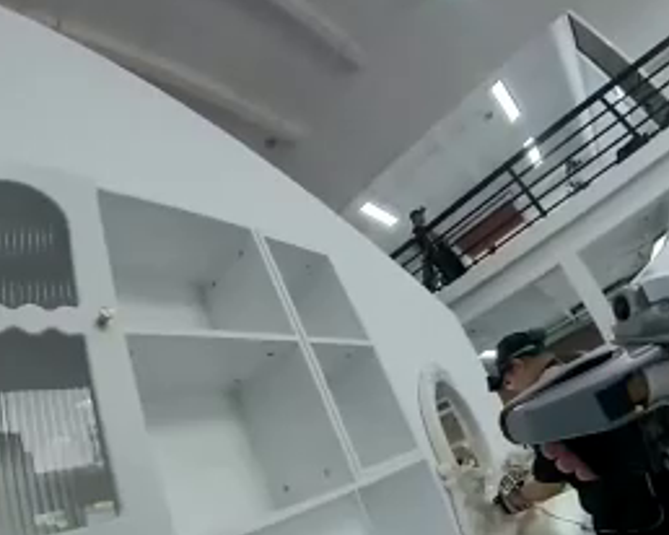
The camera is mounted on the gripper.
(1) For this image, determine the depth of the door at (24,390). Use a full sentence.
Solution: The z-distance from the camera to the door at (24,390) is 0.34 m.
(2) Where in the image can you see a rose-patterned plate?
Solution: There isn't a rose-patterned plate in this view.
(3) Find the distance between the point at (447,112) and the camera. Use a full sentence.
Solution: From the lens, the point at (447,112) is about 5.20 m away.
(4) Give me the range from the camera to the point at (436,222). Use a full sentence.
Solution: The distance from the camera to the point at (436,222) is 4.93 m.
